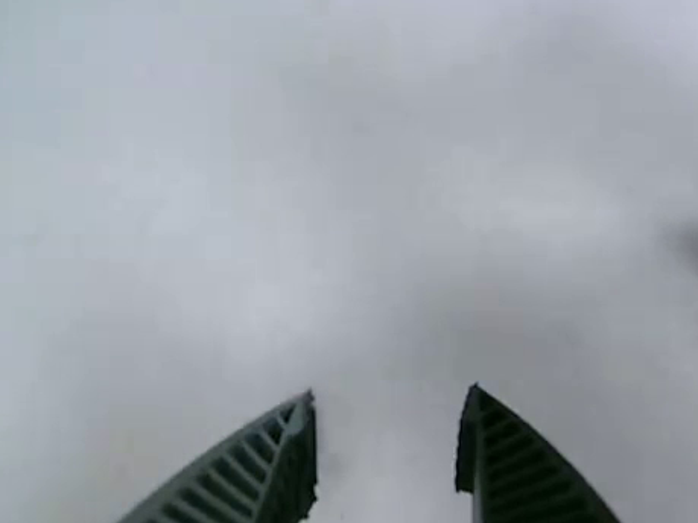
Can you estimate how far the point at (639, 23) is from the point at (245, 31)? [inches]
My estimate is 7 inches.
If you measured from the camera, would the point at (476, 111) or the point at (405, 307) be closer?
Looks like the point at (405, 307).
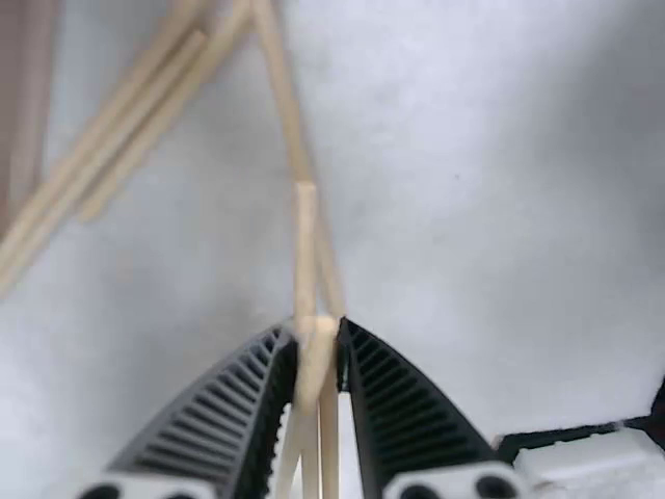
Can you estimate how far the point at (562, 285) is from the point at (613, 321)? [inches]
My estimate is 1 inch.
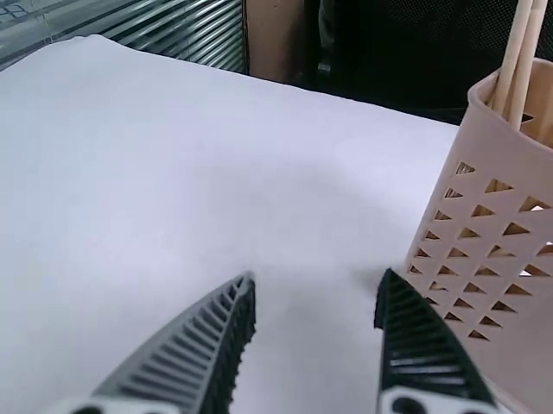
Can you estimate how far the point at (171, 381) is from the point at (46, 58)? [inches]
My estimate is 23 inches.
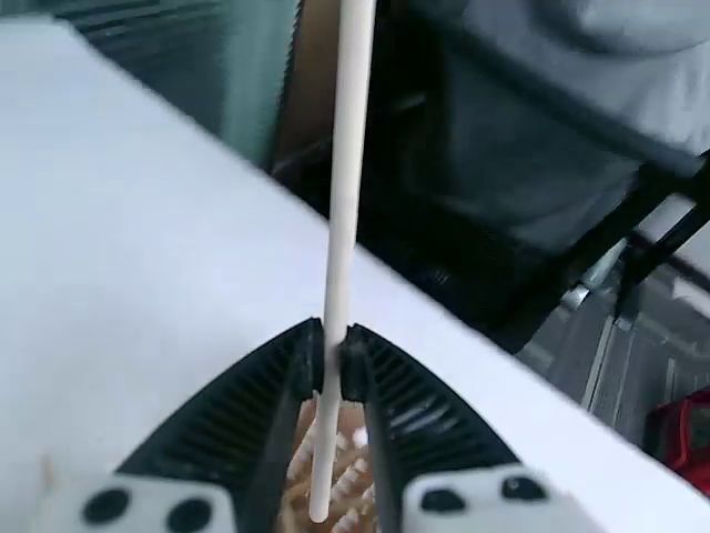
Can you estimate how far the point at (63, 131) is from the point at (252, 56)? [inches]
My estimate is 22 inches.
